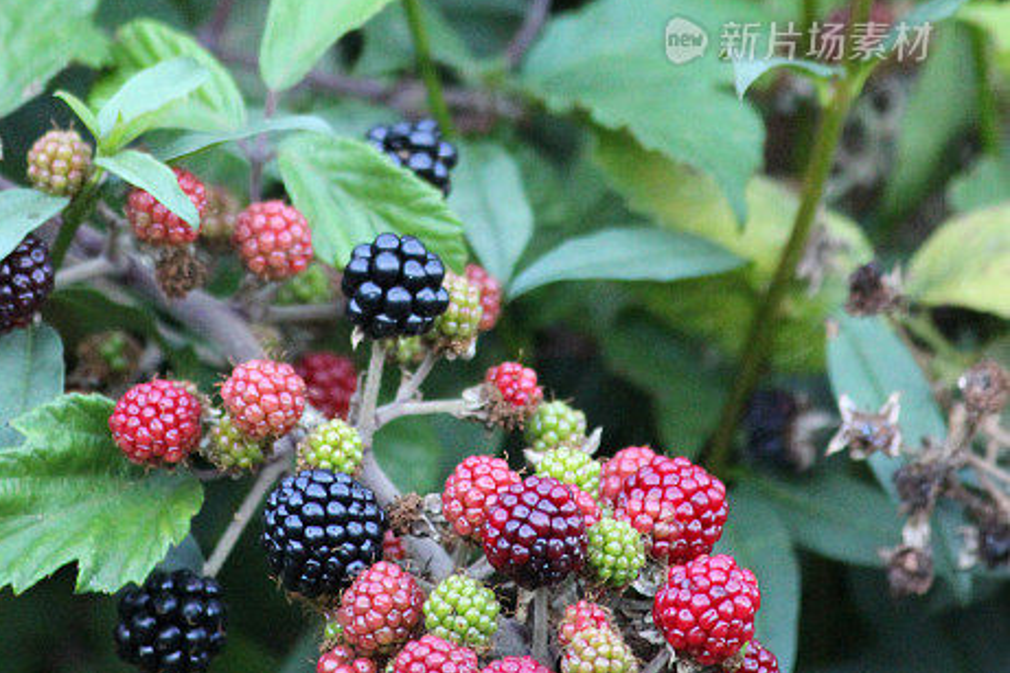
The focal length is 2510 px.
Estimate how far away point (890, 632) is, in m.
0.541
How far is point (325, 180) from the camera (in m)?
0.423
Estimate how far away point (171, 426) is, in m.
0.388
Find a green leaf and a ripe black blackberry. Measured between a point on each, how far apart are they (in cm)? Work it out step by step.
Green leaf: pixel (55, 511), depth ≈ 38.6 cm
Ripe black blackberry: pixel (320, 531), depth ≈ 37.2 cm
Gap in the image plane ≈ 4.1 cm
Depth gap = 38.6 − 37.2 = 1.4 cm
Straight-line distance = √(gap in the image plane² + depth gap²) = √(4.1² + 1.4²) = 4.3 cm
